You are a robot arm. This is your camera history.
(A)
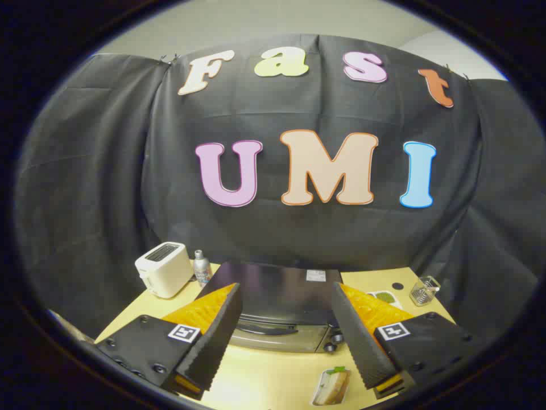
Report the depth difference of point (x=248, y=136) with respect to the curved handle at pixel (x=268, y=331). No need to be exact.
38 centimeters
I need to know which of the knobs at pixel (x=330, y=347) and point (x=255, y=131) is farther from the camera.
point (x=255, y=131)
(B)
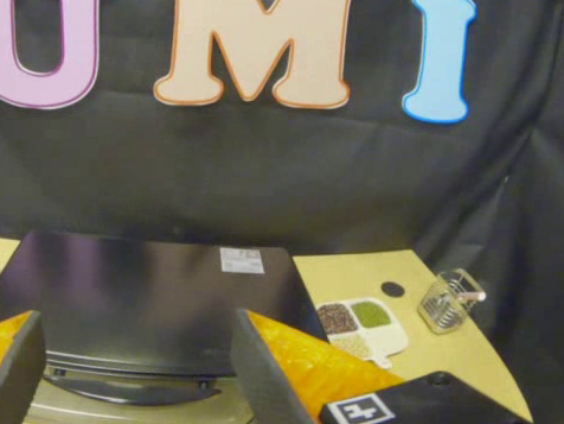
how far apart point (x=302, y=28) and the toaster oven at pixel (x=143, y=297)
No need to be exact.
53 centimeters
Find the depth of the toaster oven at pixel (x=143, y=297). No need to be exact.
35 centimeters
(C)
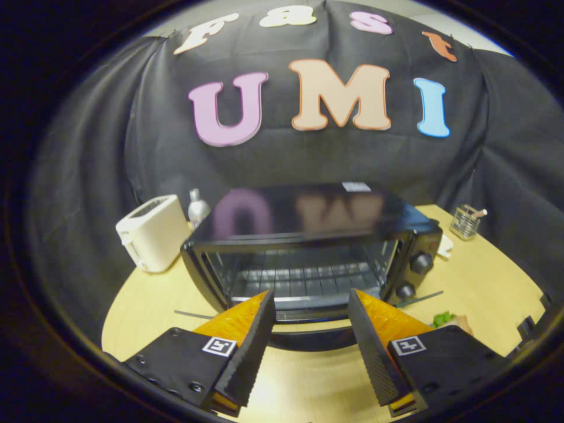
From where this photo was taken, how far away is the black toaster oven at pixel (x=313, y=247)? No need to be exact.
20 centimeters
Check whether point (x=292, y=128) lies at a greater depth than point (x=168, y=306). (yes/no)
yes
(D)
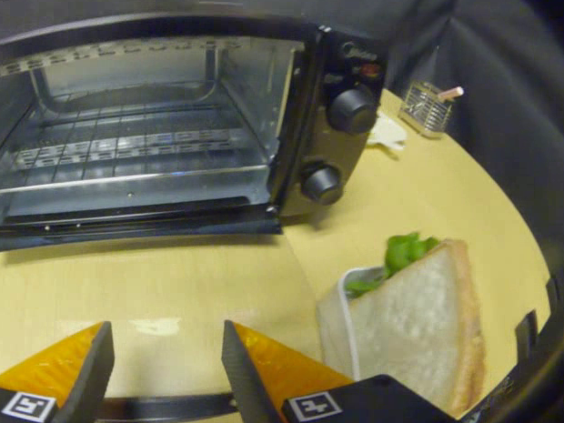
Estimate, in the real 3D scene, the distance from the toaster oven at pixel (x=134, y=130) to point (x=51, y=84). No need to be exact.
16 centimeters
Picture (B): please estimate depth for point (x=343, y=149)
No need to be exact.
73 centimeters
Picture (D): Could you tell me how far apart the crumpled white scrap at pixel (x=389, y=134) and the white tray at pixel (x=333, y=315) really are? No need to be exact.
37 centimeters
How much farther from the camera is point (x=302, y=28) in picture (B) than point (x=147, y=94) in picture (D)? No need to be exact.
26 centimeters
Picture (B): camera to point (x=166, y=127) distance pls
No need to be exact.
63 centimeters
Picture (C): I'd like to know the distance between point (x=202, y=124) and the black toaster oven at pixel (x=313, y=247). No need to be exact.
64 centimeters
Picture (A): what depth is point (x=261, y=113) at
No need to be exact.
62 centimeters
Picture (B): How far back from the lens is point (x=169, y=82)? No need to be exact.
59 centimeters
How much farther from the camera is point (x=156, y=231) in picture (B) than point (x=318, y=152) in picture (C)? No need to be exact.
12 centimeters
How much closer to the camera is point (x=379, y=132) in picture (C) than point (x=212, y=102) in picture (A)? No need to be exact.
9 centimeters
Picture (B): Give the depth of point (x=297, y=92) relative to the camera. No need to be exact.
65 centimeters
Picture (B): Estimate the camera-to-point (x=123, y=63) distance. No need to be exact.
55 centimeters
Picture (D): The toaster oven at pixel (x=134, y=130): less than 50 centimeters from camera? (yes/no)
yes
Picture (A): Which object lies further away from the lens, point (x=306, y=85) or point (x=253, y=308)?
point (x=306, y=85)
